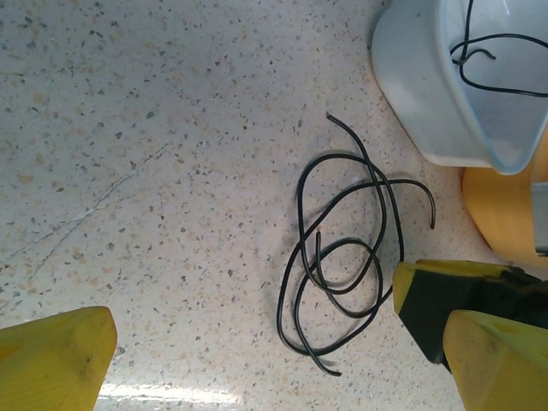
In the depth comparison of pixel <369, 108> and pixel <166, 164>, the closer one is pixel <166, 164>.
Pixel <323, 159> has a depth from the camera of 226 millimetres.
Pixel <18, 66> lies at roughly 138 millimetres from the camera.
